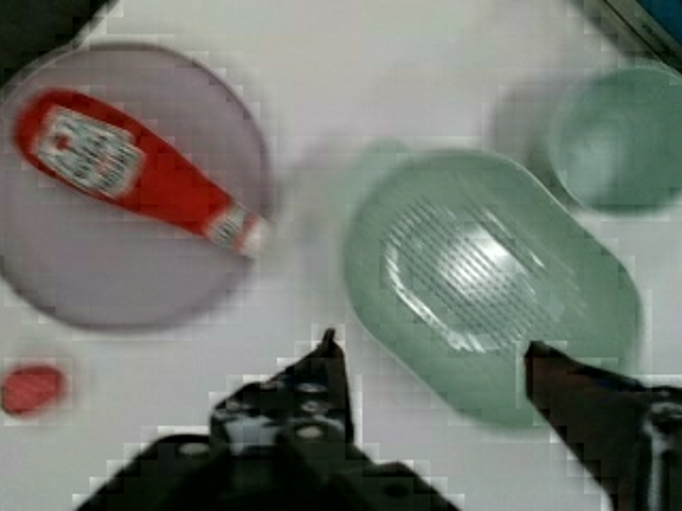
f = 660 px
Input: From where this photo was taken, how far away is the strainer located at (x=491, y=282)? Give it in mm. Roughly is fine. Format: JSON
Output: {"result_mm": 558}
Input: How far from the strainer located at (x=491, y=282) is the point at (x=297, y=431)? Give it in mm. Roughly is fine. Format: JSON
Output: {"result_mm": 467}
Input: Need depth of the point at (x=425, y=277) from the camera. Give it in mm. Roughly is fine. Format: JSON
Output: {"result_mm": 557}
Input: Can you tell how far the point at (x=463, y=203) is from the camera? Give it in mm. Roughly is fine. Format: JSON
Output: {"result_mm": 555}
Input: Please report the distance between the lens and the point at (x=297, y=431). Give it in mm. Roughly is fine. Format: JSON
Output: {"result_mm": 110}
